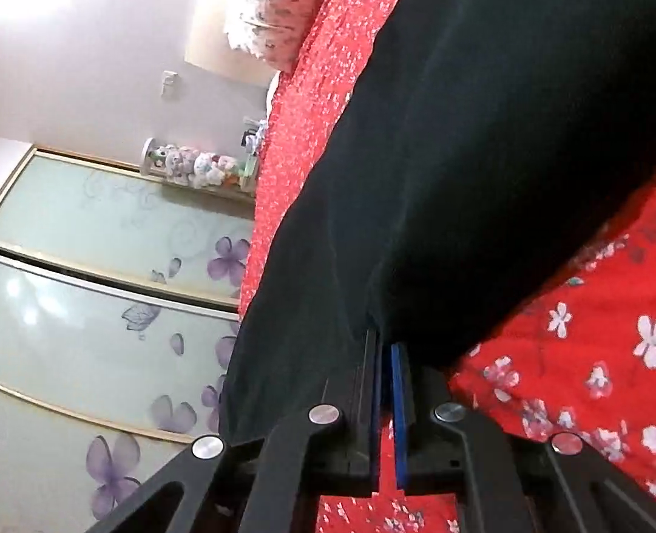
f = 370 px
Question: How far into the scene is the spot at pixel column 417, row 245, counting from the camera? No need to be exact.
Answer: It's about 5 inches away.

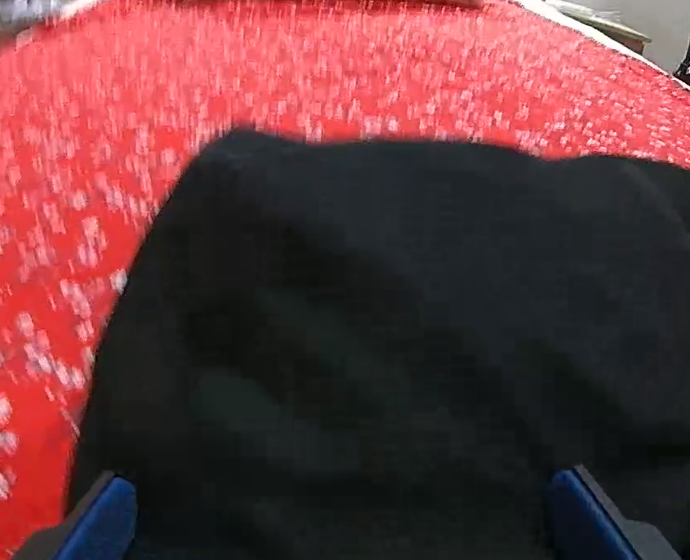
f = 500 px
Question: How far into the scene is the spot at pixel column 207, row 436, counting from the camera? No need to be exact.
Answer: It's about 4 inches away.

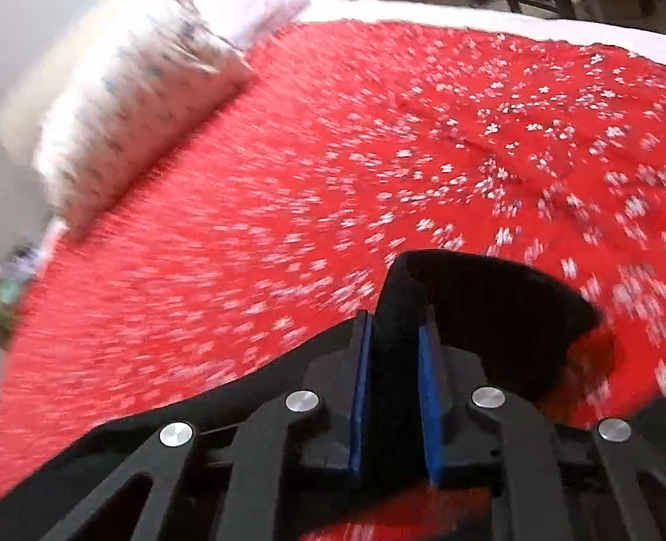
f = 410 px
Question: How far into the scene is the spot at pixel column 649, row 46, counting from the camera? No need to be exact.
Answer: It's about 10 inches away.

